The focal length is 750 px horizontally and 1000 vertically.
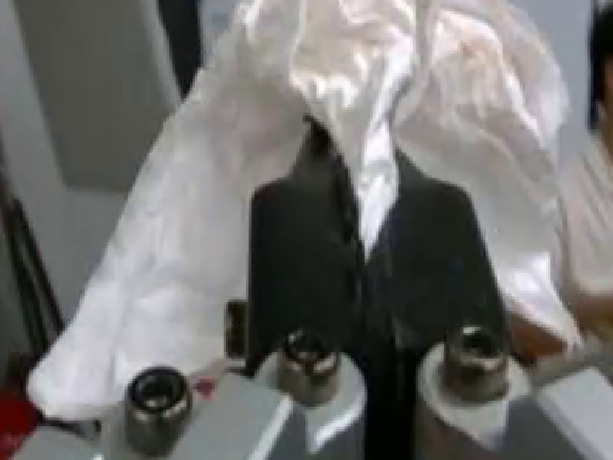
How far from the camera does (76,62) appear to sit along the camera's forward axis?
1660 mm

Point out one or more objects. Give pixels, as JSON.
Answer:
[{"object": "tissue", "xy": [355, 104]}]

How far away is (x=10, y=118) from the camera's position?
2.642 m

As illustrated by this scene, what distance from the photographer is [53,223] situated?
107.94 inches

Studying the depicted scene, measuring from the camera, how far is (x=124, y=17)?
150.0 centimetres
